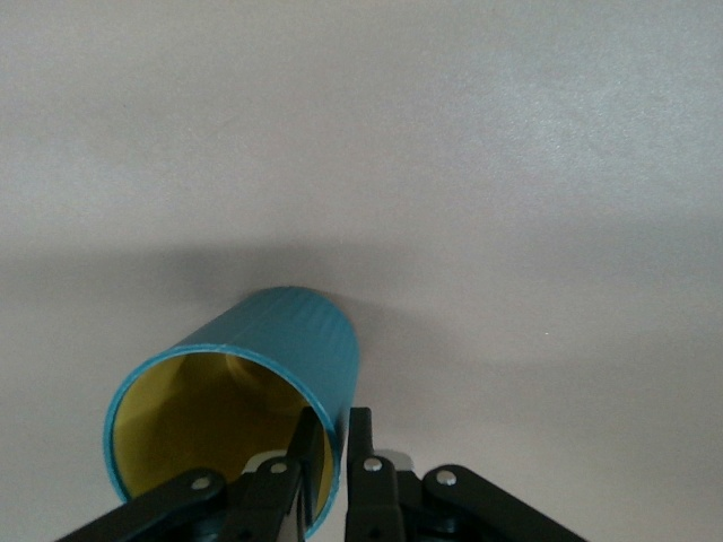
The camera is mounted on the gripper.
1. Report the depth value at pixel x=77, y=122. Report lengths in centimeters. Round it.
22cm
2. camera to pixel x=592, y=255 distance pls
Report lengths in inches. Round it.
8in
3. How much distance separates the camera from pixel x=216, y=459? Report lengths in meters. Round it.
0.19m
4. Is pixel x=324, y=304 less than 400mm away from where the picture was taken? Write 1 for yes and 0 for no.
1
